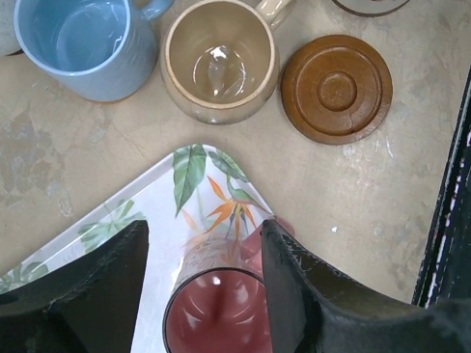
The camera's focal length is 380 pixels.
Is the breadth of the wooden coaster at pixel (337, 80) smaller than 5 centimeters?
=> No.
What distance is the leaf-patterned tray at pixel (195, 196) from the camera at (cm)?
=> 38
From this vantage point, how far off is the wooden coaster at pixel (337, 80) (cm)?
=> 37
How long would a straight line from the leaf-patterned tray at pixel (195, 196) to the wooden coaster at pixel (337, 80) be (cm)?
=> 18
